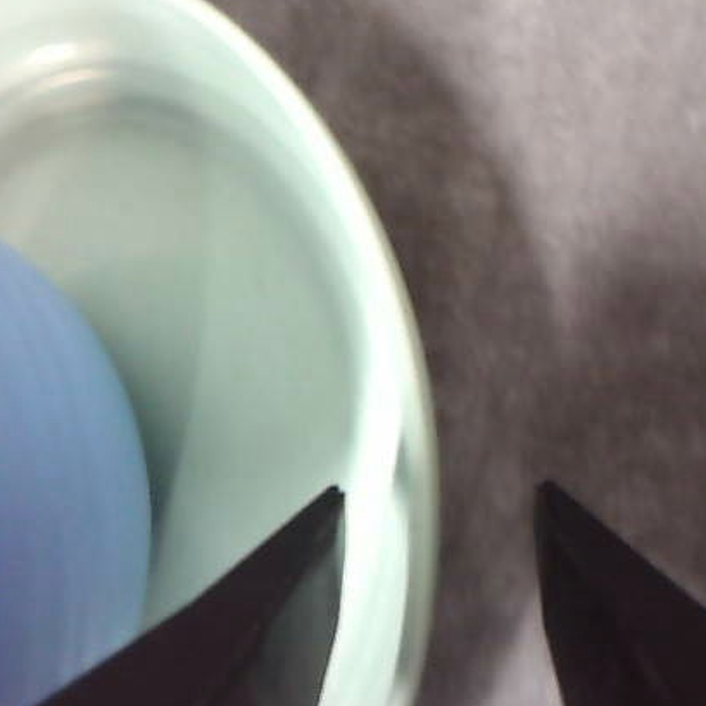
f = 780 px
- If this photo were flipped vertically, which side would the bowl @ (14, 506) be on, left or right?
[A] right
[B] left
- [B] left
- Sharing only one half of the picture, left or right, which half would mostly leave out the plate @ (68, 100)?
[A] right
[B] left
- [A] right
